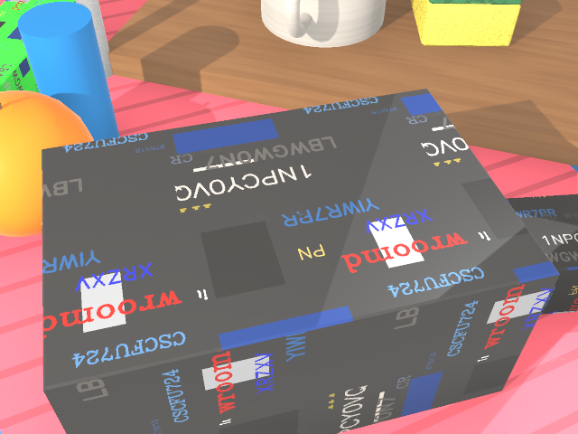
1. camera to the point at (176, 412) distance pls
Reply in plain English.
The depth of the point at (176, 412) is 22.4 centimeters.
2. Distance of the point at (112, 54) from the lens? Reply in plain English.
The depth of the point at (112, 54) is 44.4 centimeters.
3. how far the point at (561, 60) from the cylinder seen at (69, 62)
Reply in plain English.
A string stretched from the point at (561, 60) to the cylinder seen at (69, 62) would measure 32.2 centimeters.
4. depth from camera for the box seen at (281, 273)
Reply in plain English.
Measured from the camera, the box seen at (281, 273) is 22.5 centimeters away.
